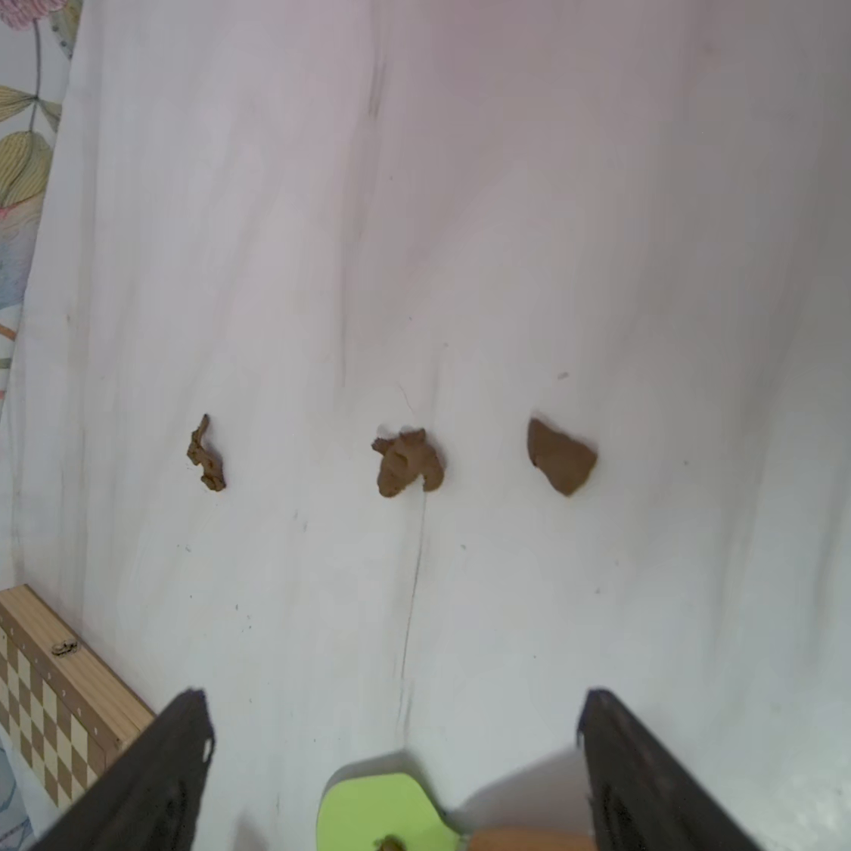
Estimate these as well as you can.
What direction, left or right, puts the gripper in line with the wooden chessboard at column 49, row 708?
left
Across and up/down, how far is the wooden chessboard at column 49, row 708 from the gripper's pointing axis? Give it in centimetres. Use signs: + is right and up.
[-28, -28]
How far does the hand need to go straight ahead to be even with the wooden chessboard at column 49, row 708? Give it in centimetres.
21
